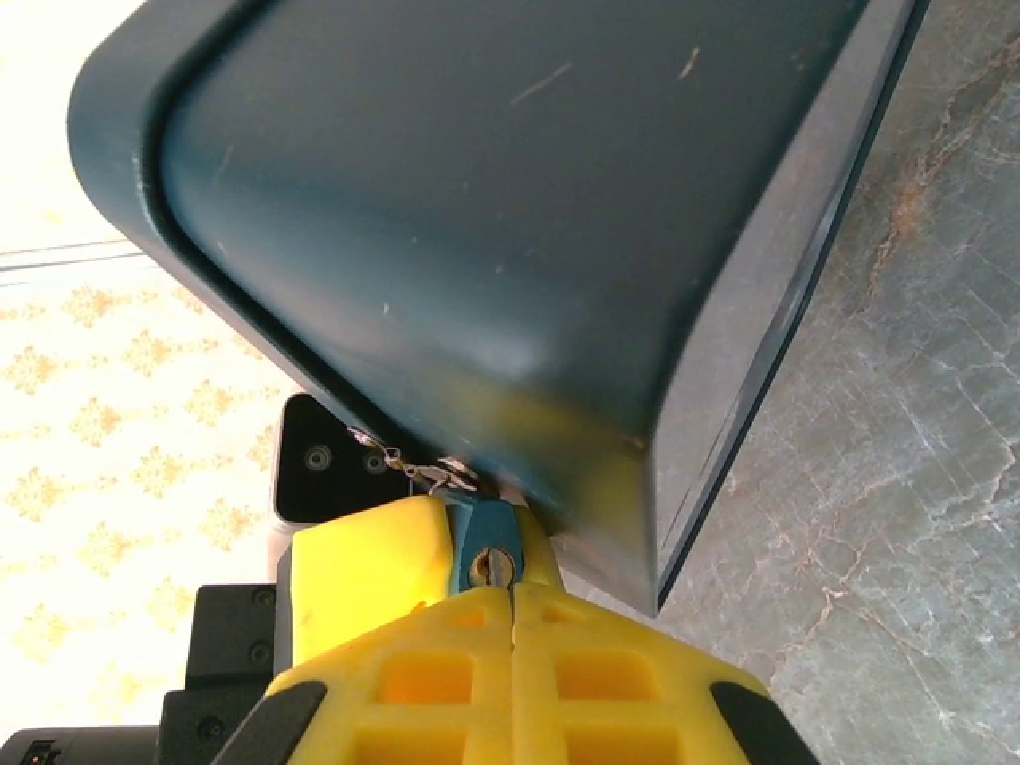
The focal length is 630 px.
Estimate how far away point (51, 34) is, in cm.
46.4
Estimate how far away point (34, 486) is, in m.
0.67
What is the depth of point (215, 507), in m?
0.69
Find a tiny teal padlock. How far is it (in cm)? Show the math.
Location: (478, 523)
Edge pixels: (455, 544), (521, 544)
Size in pixels = 521 - 455 = 66 px
Actual size ≈ 1.2 cm
Depth = focal length · actual size / size in pixels = 630 · 1.2 / 66 = 11.5 cm
